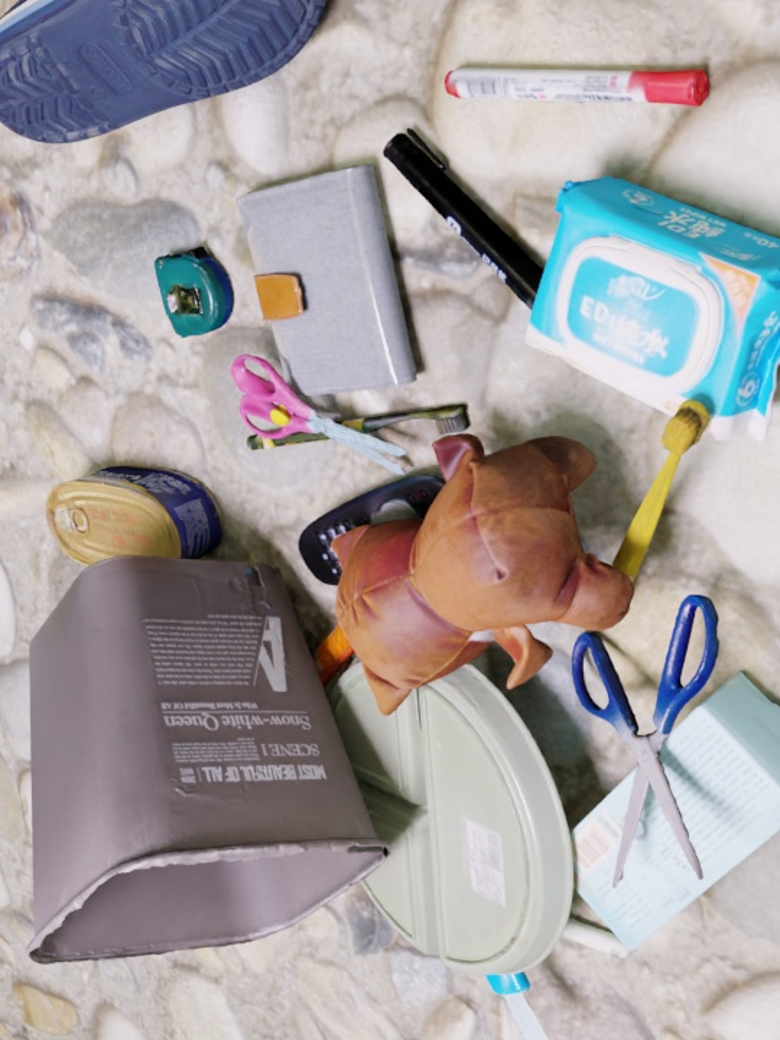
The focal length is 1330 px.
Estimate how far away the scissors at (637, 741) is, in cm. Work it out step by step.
Opposite edges: (679, 606), (702, 878)
Real size across the view ≈ 14.9 cm
Size in pixels = sqrt((702 - 679)^2 + (878 - 606)^2) = 273 px
Distance from the camera = focal length * real size / size in pixels = 1330 * 14.9 / 273 = 72.6 cm
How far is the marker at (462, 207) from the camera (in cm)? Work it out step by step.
Opposite edges: (394, 136), (538, 288)
Real size across the view ≈ 11.5 cm
Size in pixels = sqrt((538 - 394)^2 + (288 - 136)^2) = 209 px
Distance from the camera = focal length * real size / size in pixels = 1330 * 11.5 / 209 = 73.2 cm
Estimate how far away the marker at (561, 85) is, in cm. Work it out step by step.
Opposite edges: (444, 86), (709, 86)
Real size across the view ≈ 13.3 cm
Size in pixels = 709 - 444 = 265 px
Distance from the camera = focal length * real size / size in pixels = 1330 * 13.3 / 265 = 66.8 cm
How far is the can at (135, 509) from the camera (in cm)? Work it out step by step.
Opposite edges: (46, 517), (217, 507)
Real size across the view ≈ 12.7 cm
Size in pixels = sqrt((217 - 46)^2 + (517 - 507)^2) = 171 px
Distance from the camera = focal length * real size / size in pixels = 1330 * 12.7 / 171 = 98.8 cm
